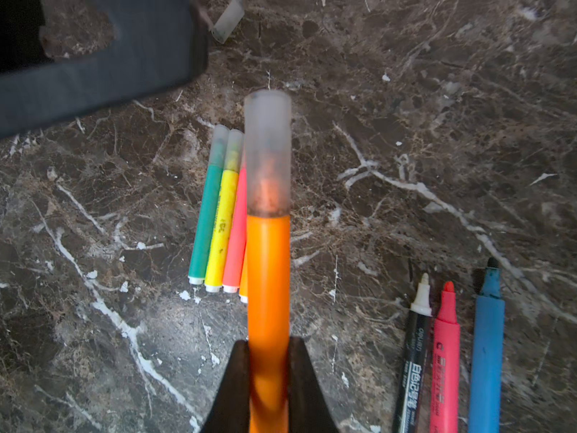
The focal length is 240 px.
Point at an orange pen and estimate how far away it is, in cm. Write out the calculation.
Pixel: (266, 104)
Opposite edges: (247, 262), (290, 261)
Span in pixels = sqrt((290 - 247)^2 + (262 - 261)^2) = 43 px
True span ≈ 1.4 cm
Distance = focal length * true span / span in pixels = 240 * 1.4 / 43 = 7.8 cm
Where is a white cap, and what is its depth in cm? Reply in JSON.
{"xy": [420, 307], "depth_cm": 17.2}
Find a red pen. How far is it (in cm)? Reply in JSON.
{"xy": [446, 328], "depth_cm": 16.8}
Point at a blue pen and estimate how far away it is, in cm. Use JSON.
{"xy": [487, 349], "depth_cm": 16.2}
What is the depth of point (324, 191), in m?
0.208
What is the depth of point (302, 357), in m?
0.083
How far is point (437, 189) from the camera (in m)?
0.192
